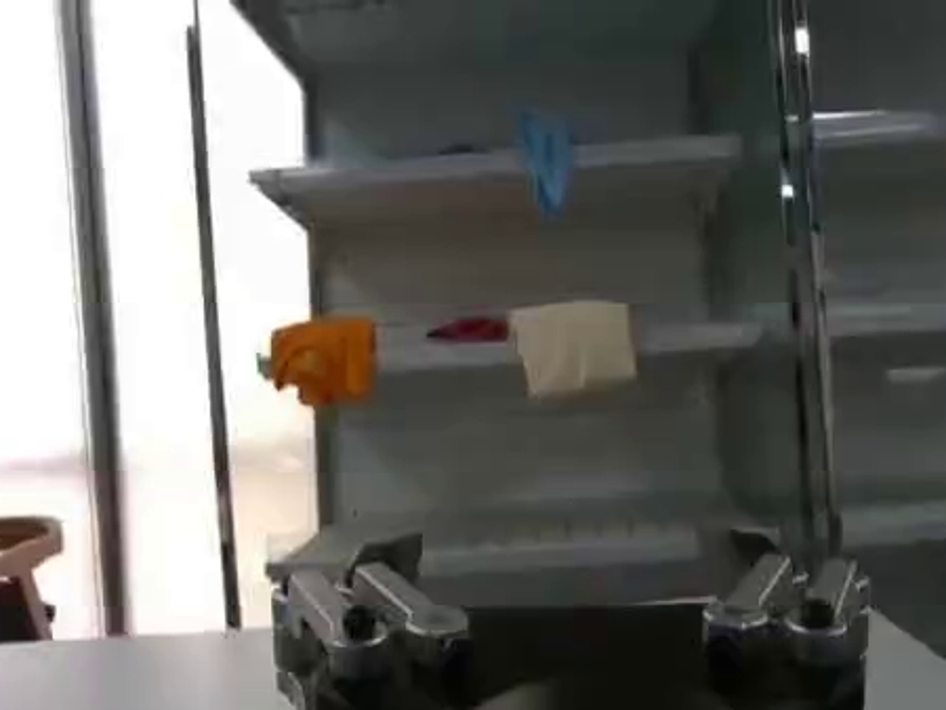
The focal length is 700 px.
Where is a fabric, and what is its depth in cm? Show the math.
Location: (574, 339)
Endpoints: (521, 354), (631, 339)
Apparent size = √((631 − 521)² + (354 − 339)²) = 111 px
Actual size ≈ 19.2 cm
Depth = focal length × actual size / apparent size = 700 × 19.2 / 111 = 121.1 cm
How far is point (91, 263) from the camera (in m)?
1.850
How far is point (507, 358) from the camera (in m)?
1.231
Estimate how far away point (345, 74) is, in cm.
162.6
